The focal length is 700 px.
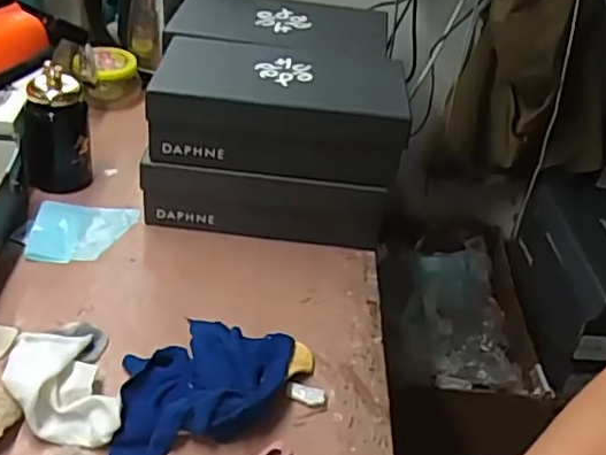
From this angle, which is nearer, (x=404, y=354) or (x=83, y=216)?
(x=83, y=216)

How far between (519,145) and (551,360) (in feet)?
1.229

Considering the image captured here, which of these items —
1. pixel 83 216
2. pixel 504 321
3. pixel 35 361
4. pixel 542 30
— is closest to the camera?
pixel 35 361

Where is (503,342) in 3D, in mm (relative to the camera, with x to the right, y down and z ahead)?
(354, 204, 1250)

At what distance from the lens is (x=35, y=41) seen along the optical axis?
91.7 cm

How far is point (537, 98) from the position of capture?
1.182 m

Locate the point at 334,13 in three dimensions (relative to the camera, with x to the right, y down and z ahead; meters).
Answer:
(0.045, -0.315, 1.018)

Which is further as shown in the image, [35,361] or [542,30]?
[542,30]

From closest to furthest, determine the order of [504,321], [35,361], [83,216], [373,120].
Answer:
1. [35,361]
2. [373,120]
3. [83,216]
4. [504,321]

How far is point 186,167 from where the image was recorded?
81.8 cm

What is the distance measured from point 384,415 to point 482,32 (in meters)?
0.714

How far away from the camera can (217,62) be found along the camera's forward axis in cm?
82.0

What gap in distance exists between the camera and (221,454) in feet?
2.091

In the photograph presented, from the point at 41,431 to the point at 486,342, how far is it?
2.622ft

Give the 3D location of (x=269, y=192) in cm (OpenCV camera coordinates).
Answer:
(-4.0, -4.2, 83.7)

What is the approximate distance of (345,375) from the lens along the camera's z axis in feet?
2.357

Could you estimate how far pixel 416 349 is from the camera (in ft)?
3.852

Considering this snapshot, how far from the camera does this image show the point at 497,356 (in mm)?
1216

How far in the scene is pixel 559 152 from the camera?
124.8 centimetres

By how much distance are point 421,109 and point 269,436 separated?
726mm

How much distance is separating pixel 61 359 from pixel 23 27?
1.579ft

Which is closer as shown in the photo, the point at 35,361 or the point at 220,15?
the point at 35,361
